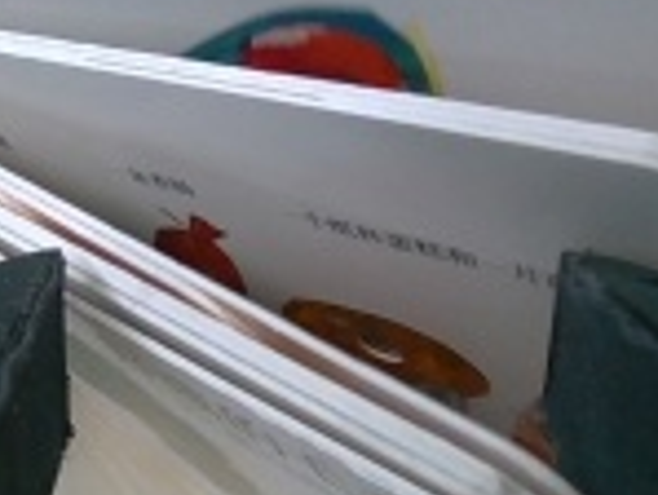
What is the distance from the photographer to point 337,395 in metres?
0.11

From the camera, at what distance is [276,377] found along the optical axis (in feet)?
0.36

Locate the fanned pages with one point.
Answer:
[351,170]

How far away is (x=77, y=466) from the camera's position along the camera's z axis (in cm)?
24.1

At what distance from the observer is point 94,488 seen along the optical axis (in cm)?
23.6
